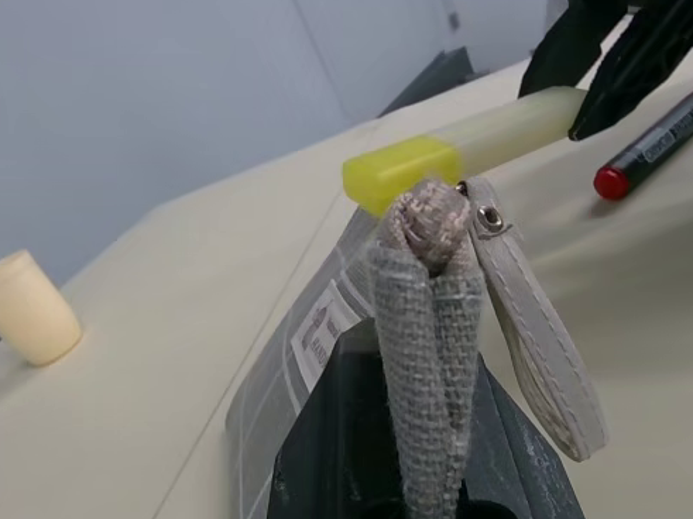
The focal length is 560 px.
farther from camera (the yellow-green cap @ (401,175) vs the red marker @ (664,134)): the red marker
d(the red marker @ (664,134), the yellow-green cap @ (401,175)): 0.183 metres
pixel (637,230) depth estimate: 0.254 metres
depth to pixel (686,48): 0.221 metres
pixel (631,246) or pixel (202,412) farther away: pixel (202,412)
